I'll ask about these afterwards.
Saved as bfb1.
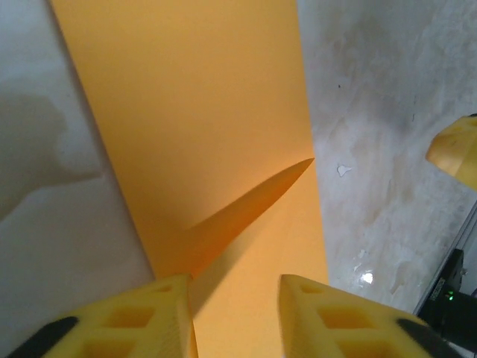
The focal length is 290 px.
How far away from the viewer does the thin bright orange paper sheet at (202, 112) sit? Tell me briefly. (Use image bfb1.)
It's about 10.3 centimeters away.
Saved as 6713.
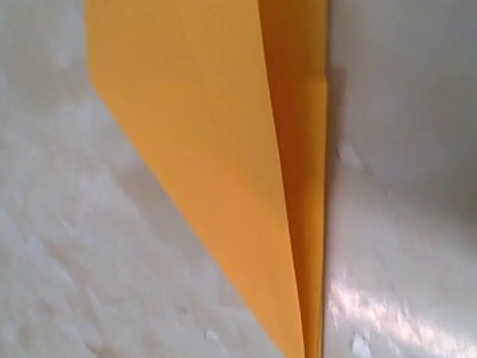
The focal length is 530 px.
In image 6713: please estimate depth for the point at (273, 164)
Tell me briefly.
15.5 centimeters.
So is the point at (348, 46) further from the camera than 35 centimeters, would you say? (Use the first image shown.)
No
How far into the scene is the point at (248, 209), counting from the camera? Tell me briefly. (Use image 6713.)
About 16.3 centimeters from the camera.
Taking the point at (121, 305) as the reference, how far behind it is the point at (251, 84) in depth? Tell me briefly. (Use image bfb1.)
The point at (251, 84) is 4.5 centimeters farther back.
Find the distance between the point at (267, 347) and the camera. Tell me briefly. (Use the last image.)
16.5 centimeters from the camera.
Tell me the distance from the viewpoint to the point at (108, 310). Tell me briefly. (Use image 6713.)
Approximately 21.0 centimeters.
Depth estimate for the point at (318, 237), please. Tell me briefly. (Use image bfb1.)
Approximately 16.5 centimeters.
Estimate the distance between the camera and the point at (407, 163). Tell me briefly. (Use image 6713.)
About 13.2 centimeters.
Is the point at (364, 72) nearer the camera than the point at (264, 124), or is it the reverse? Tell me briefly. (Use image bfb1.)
The nearer one is the point at (264, 124).
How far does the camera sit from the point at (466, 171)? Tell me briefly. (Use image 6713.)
Somewhere near 12.4 centimeters.
